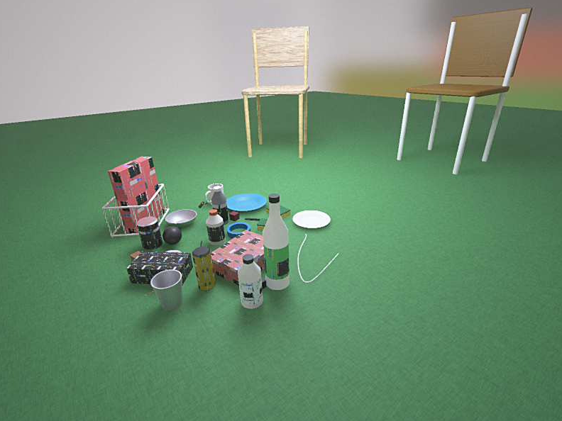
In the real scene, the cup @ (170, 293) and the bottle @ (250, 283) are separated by 0.222 metres, point to point.
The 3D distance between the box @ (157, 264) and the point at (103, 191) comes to 0.996 metres.
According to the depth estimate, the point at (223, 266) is 0.961 metres from the camera.
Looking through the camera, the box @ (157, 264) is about 0.962 metres away.
